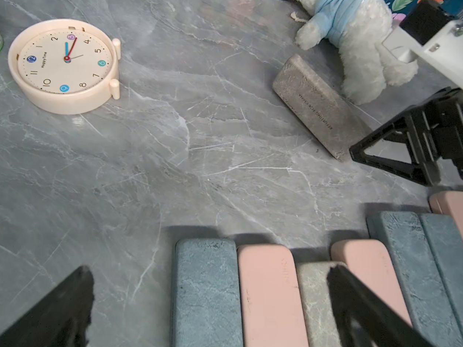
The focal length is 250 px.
1. How far must I translate sideways so my jaws align with the pink case at (273, 315)? Report lengths in cm. No need to be exact.
Right by 6 centimetres
2. How far must the arm move sideways so the gripper is aligned with the cream alarm clock at (64, 57)? Report lengths in cm. No need to be exact.
Left by 20 centimetres
3. Could you estimate how far the pink case at (273, 315) is from the camera? Report lengths in cm. No need to be exact.
25 centimetres
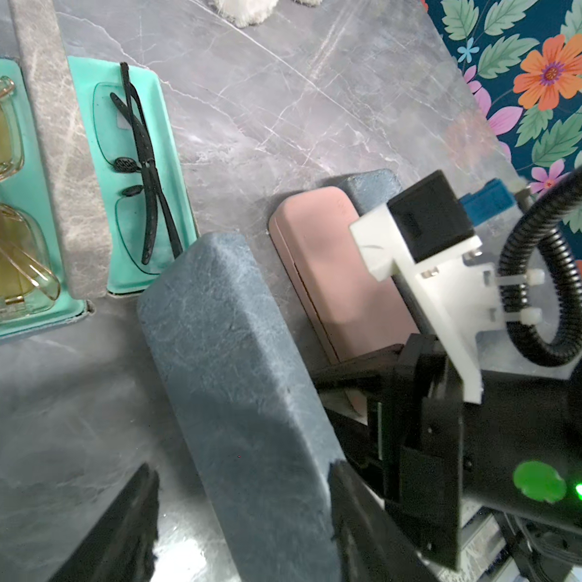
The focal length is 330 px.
4. How far must I translate sideways so my jaws align with the pink case at (357, 310)? Report lengths in cm. No need to be exact.
Right by 8 centimetres
5. Could you estimate how far the pink case at (357, 310) is from the camera? Report lengths in cm. No need to be exact.
23 centimetres
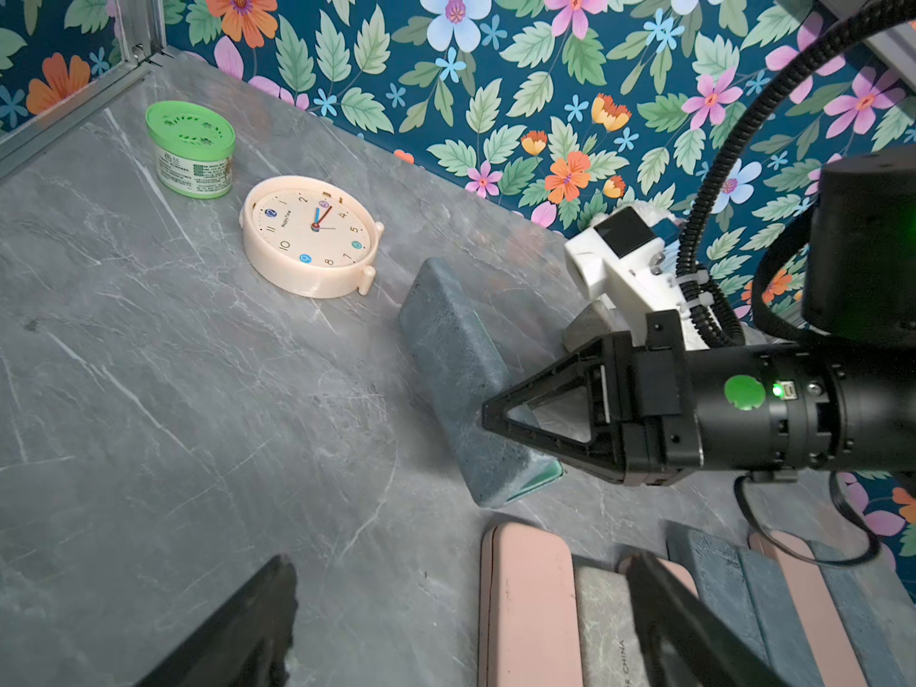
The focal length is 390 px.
6. How far must I translate sideways so my jaws align with the cream alarm clock at (311, 234)? Report lengths in cm. No need to be exact.
Left by 16 centimetres
7. Could you estimate how far the green-lidded jar at (191, 132) is from the camera? Report lengths in cm. No need to be exact.
36 centimetres
